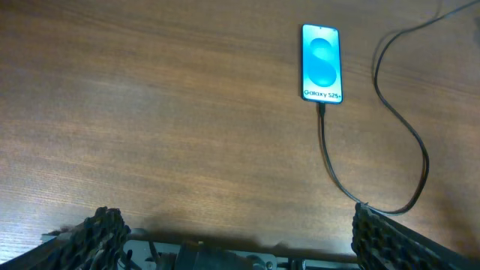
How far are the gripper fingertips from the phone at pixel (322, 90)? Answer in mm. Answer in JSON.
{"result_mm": 385}
